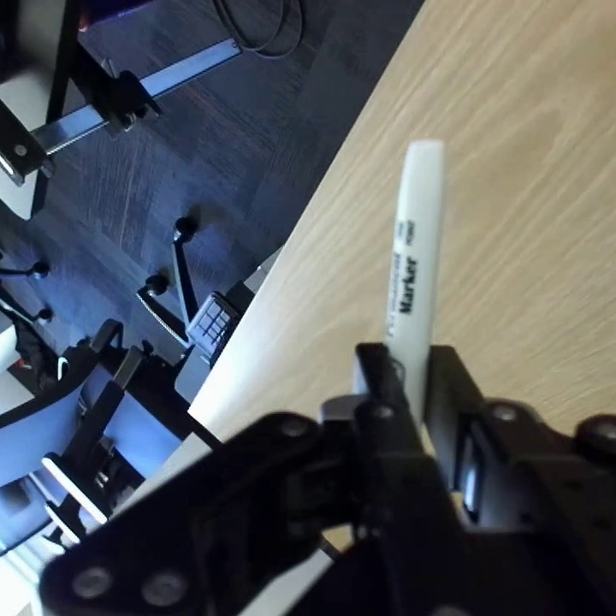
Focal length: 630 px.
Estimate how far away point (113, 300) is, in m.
2.612
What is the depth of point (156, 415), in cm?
168.4
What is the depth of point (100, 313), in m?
2.771
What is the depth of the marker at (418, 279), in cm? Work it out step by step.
Physical size ~ 1.2 cm
Edges: (390, 277), (436, 281)
Size in pixels = sqrt((436 - 390)**2 + (281 - 277)**2) = 46 px
Depth = focal length * physical size / size in pixels = 630 * 1.2 / 46 = 16.4 cm
